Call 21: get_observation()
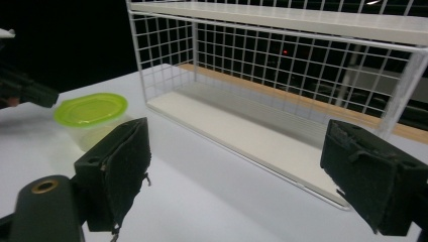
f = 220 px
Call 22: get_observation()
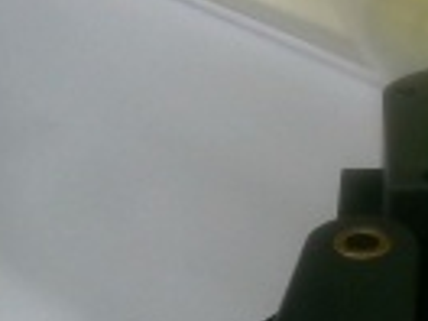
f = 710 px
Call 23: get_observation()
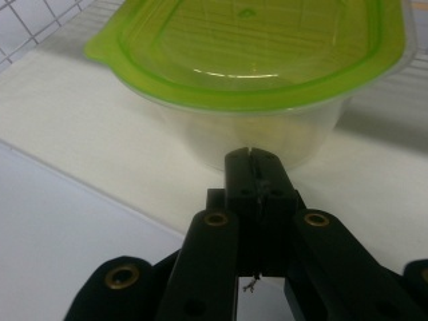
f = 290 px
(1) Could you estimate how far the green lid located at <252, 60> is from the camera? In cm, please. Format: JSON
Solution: {"value_cm": 18.6}
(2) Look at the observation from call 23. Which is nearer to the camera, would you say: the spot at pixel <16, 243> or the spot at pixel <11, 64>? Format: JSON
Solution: {"value": "spot at pixel <16, 243>"}
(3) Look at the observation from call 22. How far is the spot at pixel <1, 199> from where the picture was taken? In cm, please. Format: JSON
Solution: {"value_cm": 18.9}
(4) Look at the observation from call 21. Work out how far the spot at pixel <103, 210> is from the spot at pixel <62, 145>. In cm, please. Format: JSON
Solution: {"value_cm": 36.3}
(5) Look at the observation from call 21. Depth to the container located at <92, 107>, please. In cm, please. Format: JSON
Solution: {"value_cm": 34.7}
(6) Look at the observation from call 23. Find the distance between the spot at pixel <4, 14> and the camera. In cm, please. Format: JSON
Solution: {"value_cm": 30.3}
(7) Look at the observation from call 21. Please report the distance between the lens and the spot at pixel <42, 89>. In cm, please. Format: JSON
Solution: {"value_cm": 36.2}
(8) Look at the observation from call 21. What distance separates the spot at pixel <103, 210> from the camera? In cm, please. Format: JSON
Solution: {"value_cm": 6.6}
